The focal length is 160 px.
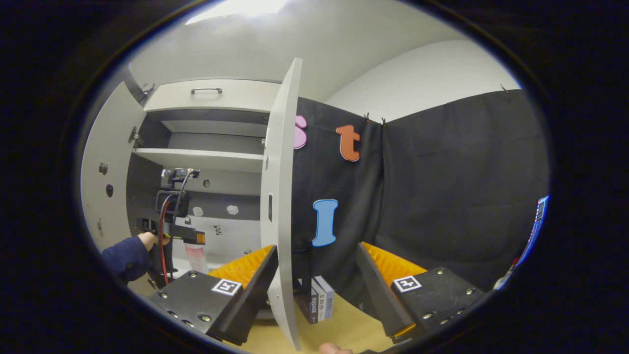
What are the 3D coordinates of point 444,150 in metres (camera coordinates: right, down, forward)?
(0.727, -0.191, 0.639)

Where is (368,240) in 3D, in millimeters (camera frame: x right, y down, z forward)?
(353, 444, 905)

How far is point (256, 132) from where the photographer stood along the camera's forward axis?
56.3cm

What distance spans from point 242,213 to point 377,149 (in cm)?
92.6

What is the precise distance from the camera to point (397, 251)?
773mm

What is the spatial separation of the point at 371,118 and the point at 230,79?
1145 mm

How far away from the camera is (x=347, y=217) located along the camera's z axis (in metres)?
0.89

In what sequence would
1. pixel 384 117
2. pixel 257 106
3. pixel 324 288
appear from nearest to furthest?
pixel 257 106, pixel 324 288, pixel 384 117

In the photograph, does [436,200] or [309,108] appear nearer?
[436,200]

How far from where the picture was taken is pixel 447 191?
0.60m

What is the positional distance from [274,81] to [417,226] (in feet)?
3.46

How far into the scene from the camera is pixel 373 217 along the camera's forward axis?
921 mm

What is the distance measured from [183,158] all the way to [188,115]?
17.0cm

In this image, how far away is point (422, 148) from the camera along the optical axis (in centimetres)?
76.1

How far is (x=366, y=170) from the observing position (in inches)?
37.10

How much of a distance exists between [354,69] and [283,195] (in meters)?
1.83

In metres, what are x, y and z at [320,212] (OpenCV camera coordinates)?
(0.031, 0.200, 0.836)

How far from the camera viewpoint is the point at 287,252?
0.17 metres

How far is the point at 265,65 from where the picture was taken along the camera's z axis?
3.718 ft

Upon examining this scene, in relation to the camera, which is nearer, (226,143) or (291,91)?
(291,91)

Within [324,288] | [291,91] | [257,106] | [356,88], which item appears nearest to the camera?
[291,91]

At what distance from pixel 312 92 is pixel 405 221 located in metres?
1.91

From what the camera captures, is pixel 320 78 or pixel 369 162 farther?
pixel 320 78
